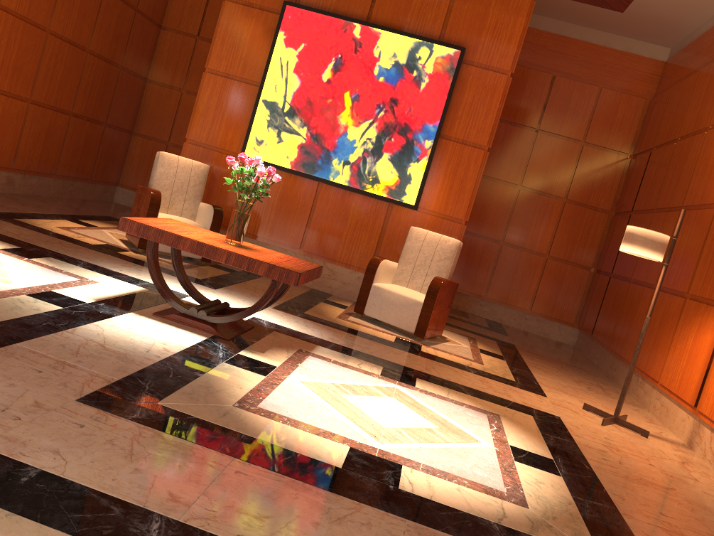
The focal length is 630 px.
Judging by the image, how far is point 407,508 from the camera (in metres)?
2.35

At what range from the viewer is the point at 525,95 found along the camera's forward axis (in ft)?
27.9

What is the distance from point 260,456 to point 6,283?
2.16 m

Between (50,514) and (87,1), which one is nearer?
(50,514)

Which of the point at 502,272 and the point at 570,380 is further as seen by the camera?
the point at 502,272

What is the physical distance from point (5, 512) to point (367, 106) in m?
5.53

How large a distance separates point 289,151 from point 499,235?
135 inches

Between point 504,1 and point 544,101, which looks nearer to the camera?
point 504,1

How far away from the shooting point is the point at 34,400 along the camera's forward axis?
2306 mm

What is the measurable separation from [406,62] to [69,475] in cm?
552

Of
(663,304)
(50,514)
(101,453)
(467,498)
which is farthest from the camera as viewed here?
(663,304)

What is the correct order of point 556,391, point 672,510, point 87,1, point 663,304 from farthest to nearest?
1. point 87,1
2. point 663,304
3. point 556,391
4. point 672,510

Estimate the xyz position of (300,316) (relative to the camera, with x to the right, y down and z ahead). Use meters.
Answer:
(-0.46, 0.40, 5.18)

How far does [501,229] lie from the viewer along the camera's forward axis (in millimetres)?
8650

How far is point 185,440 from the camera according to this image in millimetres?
2352

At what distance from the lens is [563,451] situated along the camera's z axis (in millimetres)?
3651

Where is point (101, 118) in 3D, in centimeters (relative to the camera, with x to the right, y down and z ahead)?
(-343, -201, 840)

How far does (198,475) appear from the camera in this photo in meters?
2.13

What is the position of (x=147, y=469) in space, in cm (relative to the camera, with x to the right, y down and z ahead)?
(-68, 65, 207)

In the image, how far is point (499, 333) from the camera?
7692mm

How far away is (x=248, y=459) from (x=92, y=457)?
1.81ft

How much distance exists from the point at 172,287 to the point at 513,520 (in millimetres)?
3187

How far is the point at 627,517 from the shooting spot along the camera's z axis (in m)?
2.91
